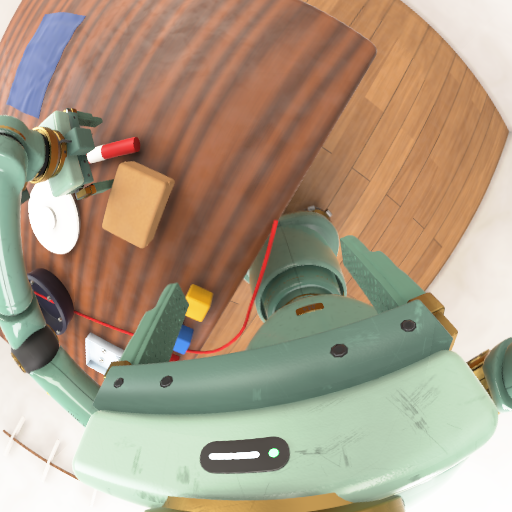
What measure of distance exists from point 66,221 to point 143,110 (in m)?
0.285

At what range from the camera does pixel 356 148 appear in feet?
3.345

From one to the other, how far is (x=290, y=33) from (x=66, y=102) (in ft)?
1.493

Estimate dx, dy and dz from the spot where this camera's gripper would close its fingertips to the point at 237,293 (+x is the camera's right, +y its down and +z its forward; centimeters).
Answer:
(-11.1, 20.9, 120.9)

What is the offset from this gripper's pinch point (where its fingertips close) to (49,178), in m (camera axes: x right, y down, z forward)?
(-0.261, -0.109, 0.048)

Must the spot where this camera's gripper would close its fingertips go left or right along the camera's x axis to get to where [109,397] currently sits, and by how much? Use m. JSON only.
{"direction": "left", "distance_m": 0.050}

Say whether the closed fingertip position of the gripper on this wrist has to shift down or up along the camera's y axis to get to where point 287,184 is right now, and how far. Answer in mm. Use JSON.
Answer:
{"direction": "up", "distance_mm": 136}

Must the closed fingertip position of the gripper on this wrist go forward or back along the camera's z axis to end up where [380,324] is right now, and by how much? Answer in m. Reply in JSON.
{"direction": "back", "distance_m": 0.096}

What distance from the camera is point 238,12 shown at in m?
0.248

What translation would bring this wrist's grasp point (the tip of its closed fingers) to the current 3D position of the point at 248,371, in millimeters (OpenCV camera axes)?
(-5, 19, -95)

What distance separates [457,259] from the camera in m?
1.213

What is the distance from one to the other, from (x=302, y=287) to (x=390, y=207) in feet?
2.837

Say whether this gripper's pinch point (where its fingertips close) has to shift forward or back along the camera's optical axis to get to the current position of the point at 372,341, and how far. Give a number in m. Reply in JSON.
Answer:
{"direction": "back", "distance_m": 0.099}

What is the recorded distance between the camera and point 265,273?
0.731 metres

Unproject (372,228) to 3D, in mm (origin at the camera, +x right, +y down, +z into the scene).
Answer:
(657, -155, 1201)

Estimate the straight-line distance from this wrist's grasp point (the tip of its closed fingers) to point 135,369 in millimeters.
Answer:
100

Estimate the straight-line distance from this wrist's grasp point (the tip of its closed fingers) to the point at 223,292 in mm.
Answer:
341

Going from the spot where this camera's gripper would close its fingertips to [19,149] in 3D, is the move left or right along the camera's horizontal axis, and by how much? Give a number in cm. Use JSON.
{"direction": "left", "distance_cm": 22.3}

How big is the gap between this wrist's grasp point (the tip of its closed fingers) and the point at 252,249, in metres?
0.290

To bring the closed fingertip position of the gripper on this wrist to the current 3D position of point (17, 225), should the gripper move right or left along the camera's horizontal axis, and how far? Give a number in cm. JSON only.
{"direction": "left", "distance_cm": 26.8}
